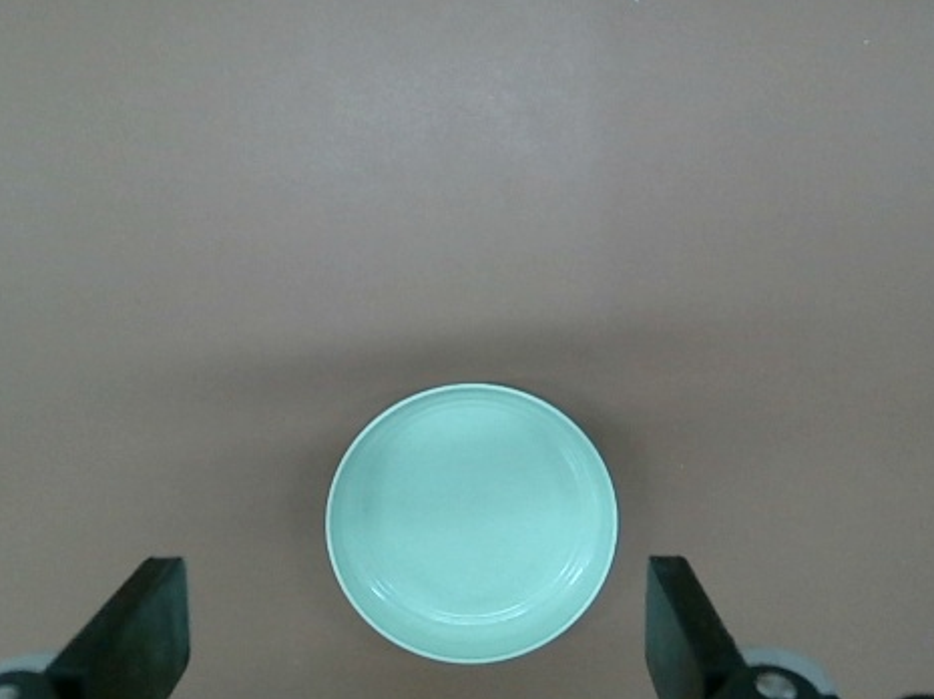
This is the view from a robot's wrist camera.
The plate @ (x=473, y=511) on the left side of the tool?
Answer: No
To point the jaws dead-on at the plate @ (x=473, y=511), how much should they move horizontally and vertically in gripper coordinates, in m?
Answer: Right 0.013 m and down 0.132 m
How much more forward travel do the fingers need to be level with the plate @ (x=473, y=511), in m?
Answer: 0.369 m
